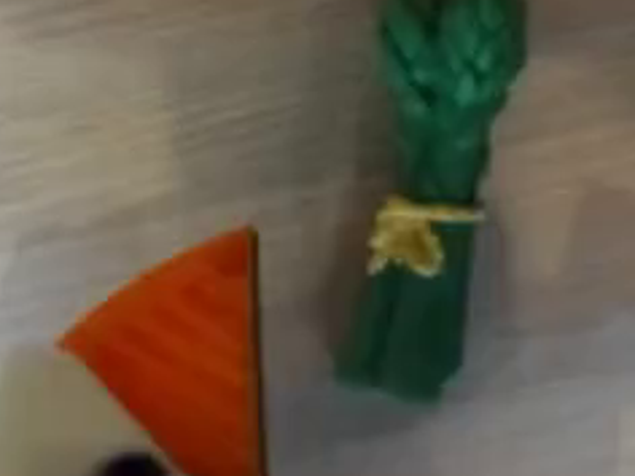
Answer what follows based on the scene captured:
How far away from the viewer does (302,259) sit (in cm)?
24.0

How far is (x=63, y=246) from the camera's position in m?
0.225

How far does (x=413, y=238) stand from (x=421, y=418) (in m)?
0.056

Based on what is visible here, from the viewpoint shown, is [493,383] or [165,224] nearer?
[165,224]

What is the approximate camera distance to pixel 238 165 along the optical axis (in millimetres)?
234

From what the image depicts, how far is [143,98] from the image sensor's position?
22.6 cm

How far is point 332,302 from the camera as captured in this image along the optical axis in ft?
0.798

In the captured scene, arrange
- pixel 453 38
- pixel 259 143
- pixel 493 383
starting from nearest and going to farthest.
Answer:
1. pixel 453 38
2. pixel 259 143
3. pixel 493 383

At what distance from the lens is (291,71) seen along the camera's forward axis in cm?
23.5

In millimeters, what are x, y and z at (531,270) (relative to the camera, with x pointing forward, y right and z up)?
(256, 55, -8)

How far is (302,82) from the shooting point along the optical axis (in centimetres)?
23.6

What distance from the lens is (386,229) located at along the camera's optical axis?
22.2 cm

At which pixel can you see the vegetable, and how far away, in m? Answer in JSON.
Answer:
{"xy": [426, 213], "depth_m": 0.221}

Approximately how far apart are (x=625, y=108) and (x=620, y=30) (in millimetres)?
20

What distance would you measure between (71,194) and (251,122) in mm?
46

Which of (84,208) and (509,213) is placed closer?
(84,208)

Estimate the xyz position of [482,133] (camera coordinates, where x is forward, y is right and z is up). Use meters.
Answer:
(0.221, 0.036, 0.023)
